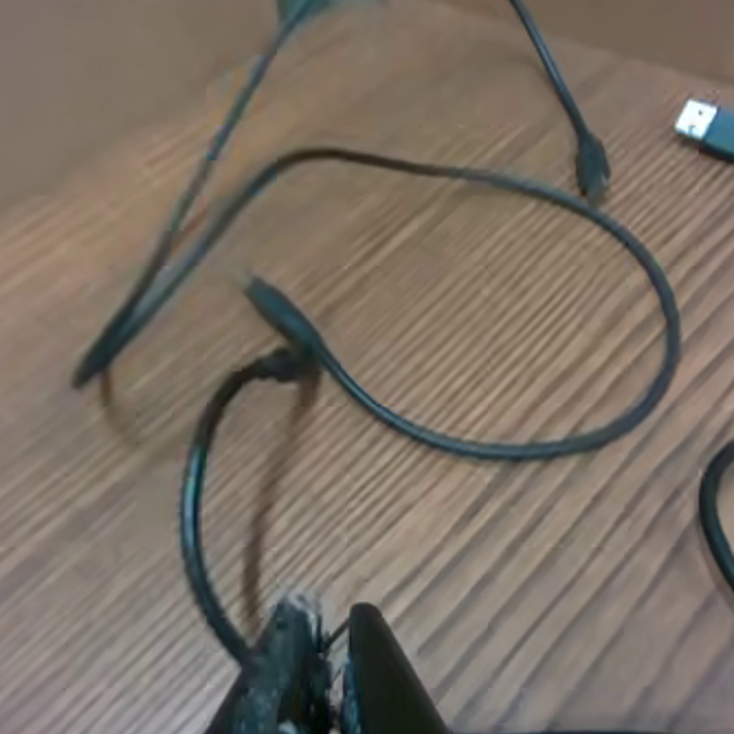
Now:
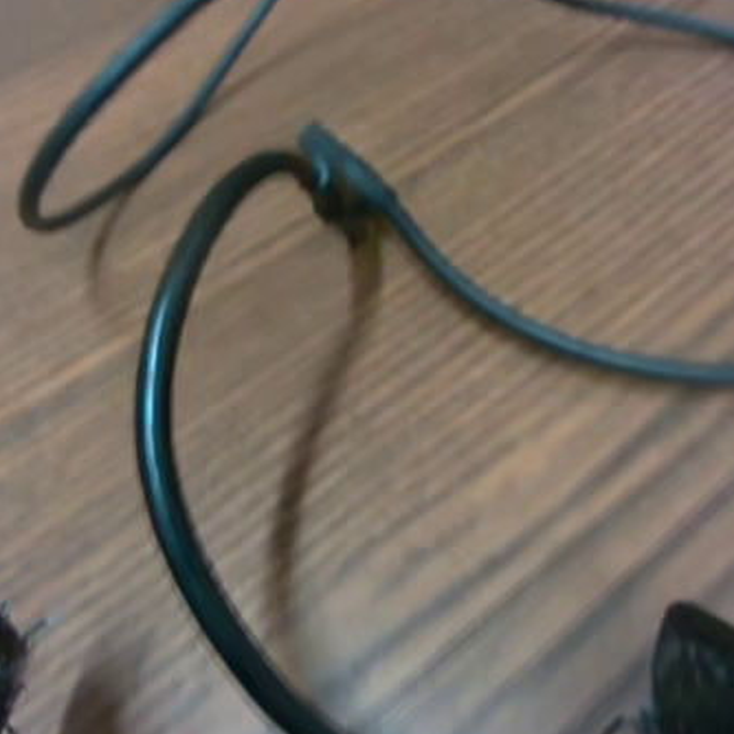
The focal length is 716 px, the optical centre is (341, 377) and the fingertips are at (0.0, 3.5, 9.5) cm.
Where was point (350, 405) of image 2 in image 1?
[308, 486]
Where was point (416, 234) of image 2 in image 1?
[337, 361]
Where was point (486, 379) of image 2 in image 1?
[391, 463]
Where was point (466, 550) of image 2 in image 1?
[389, 576]
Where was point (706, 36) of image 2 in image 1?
[521, 185]
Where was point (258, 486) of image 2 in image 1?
[241, 542]
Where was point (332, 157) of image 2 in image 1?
[276, 312]
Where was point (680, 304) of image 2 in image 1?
[507, 401]
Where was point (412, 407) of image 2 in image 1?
[347, 486]
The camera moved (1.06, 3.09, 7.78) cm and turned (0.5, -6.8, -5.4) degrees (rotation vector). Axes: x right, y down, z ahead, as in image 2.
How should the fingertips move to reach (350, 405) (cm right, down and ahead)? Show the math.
Match in image 1: (308, 486)
Lens distortion: small
With the camera's turn undone = (308, 486) rotated by (-0.5, 6.8, 5.4) degrees = (383, 493)
Disparity in y = 493 - 405 = 88 px
Pixels from centre = 493 - 377 = 116 px
Depth = (focal length · move down - pixels from centre · move ahead) / disparity = (716 · 3.09 - 116 · 7.78) / 88 = (2212.44 - 902.48) / 88 = 1309.96 / 88 = 14.9 cm
Right of the camera = (x - centre x) · depth / focal length = (350 - 341) · 14.9 / 716 = 0.2 cm
Down from the camera = (y - centre y) · depth / focal length = (405 - 377) · 14.9 / 716 = 0.6 cm
Offset = (right, down, depth) - fingertips = (0.2, 0.6, 14.9) - (0.0, 3.5, 9.5) = (0.2, -2.9, 5.4) cm
Between the fingers? no
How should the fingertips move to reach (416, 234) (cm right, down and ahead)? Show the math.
Match in image 1: (337, 361)
Lens distortion: small
With the camera's turn undone = (337, 361) rotated by (-0.5, 6.8, 5.4) degrees = (423, 371)
Disparity in y = 371 - 234 = 137 px
Pixels from centre = 371 - 377 = -6 px
Depth = (focal length · move down - pixels from centre · move ahead) / disparity = (716 · 3.09 - (-6) · 7.78) / 137 = (2212.44 - (-46.68)) / 137 = 2259.12 / 137 = 16.5 cm
Right of the camera = (x - centre x) · depth / focal length = (416 - 341) · 16.5 / 716 = 1.7 cm
Down from the camera = (y - centre y) · depth / focal length = (234 - 377) · 16.5 / 716 = -3.3 cm
Offset = (right, down, depth) - fingertips = (1.7, -3.3, 16.5) - (0.0, 3.5, 9.5) = (1.7, -6.8, 7.0) cm
Between the fingers? no
